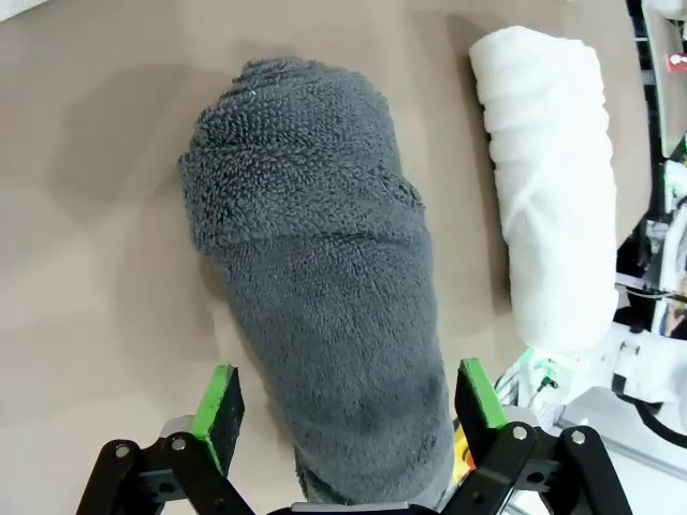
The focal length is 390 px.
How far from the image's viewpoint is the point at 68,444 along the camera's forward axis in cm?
13.2

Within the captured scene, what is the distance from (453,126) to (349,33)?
0.290ft

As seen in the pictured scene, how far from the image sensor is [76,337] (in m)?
0.132

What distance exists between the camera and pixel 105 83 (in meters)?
0.120

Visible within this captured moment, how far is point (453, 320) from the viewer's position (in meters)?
0.257

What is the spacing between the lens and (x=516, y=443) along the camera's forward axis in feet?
0.290

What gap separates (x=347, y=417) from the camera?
0.133m

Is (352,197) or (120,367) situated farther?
(120,367)

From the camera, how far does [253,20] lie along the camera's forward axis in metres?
0.147

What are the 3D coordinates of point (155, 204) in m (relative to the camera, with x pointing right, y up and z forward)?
(-0.075, 0.024, 0.143)

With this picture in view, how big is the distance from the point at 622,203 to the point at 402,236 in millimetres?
490

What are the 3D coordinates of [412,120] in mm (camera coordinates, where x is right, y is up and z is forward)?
(40, 80, 206)

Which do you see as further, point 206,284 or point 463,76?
point 463,76

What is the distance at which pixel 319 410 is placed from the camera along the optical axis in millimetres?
133

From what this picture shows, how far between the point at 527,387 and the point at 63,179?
694 mm

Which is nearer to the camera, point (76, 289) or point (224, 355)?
point (76, 289)

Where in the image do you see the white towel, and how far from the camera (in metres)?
(547, 182), 0.203 metres

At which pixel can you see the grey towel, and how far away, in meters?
[322,312], 0.121 meters

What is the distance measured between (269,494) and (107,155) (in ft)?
0.649
